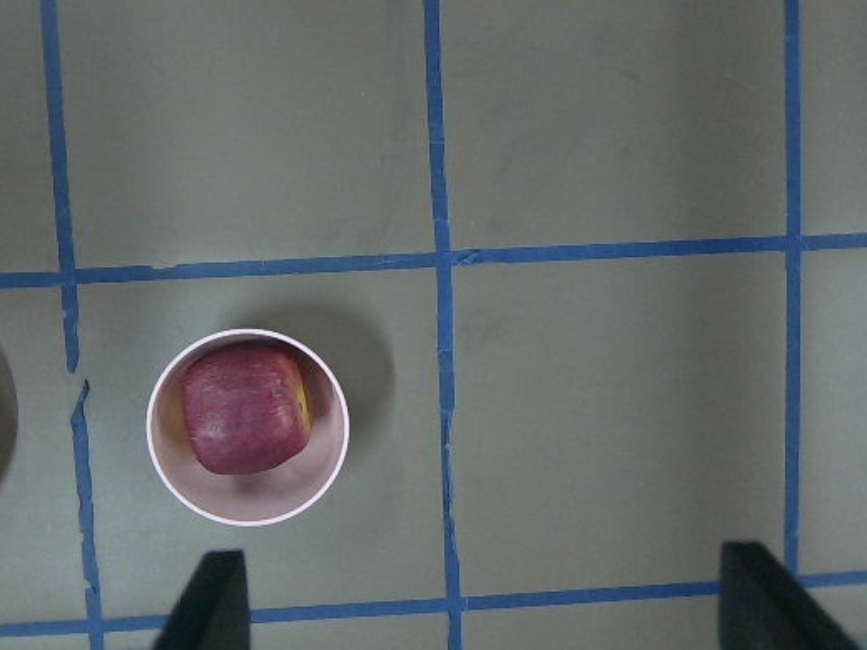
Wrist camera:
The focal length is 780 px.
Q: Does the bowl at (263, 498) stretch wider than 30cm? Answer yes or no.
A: No.
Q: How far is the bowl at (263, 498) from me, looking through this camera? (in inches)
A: Around 19.1in.
